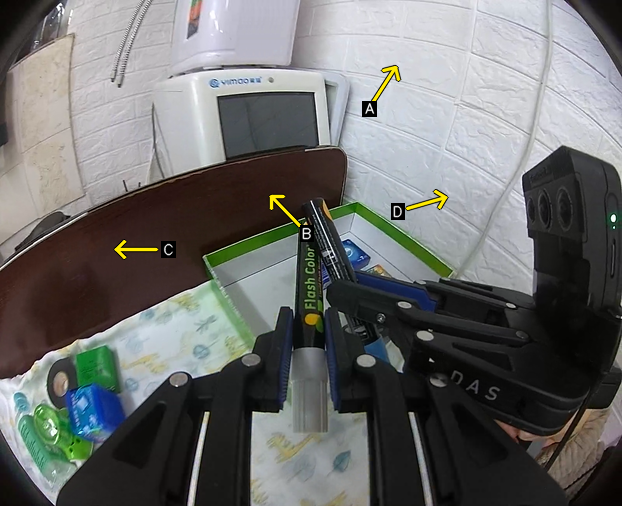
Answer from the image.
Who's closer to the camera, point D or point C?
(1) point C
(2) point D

1

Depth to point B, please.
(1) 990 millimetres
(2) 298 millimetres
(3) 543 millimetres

2

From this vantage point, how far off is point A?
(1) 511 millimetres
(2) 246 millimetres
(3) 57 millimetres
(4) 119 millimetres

2

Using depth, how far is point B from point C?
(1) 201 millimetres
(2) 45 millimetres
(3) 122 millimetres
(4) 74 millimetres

1

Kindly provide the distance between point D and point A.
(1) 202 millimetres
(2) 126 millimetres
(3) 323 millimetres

1

